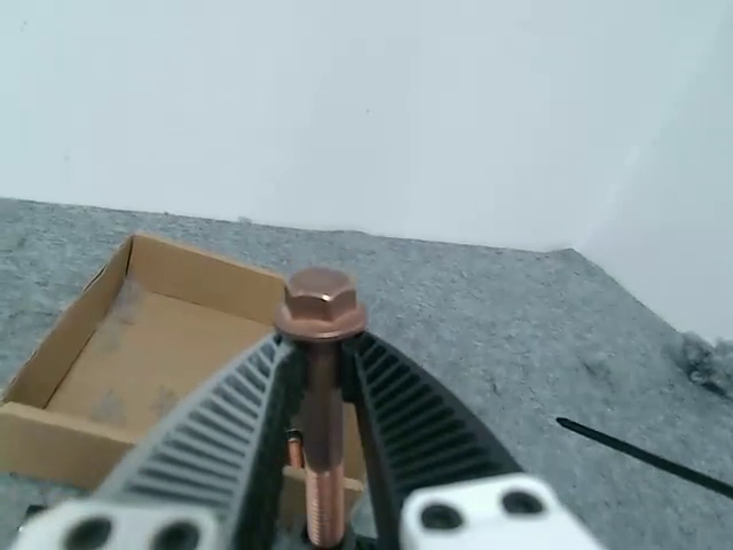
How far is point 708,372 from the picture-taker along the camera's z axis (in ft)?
1.765

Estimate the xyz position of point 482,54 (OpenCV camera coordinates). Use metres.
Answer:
(0.113, -0.215, 0.496)

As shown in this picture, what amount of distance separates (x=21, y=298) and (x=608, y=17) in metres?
0.575

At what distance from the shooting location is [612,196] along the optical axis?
692mm

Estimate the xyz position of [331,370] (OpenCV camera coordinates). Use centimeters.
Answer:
(-0.8, 2.1, 11.8)

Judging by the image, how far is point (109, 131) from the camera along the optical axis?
16.25 inches

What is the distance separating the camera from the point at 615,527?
0.343 meters

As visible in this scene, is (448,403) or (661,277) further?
(661,277)

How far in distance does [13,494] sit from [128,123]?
0.290 meters

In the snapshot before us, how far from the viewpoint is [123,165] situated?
43.2 centimetres

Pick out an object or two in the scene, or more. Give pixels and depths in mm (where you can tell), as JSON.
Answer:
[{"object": "cardboard box", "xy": [69, 345]}, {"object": "white wall", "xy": [345, 103], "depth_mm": 472}, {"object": "thin black wire", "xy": [641, 457]}, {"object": "copper bolt", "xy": [318, 391], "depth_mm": 121}]

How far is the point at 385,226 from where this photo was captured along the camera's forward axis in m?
0.573

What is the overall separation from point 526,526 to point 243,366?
0.198 ft

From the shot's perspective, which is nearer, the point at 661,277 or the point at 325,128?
the point at 325,128

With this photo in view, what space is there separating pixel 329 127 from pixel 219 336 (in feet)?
0.736

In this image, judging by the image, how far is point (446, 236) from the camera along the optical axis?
2.028 feet

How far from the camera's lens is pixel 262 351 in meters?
0.111

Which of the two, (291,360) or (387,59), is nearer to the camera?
(291,360)
